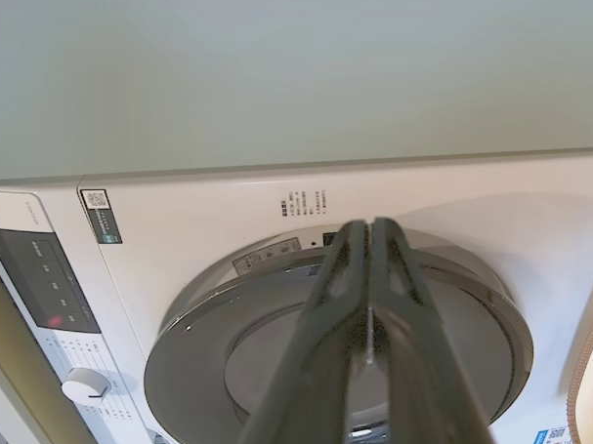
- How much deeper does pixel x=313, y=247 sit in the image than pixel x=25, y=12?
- Pixel x=313, y=247 is 0.125 m farther back.
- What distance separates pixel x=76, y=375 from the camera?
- 0.653 m from the camera.
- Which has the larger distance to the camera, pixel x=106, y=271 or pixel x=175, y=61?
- Pixel x=106, y=271.
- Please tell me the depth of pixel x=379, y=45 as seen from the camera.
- 0.384 m from the camera.
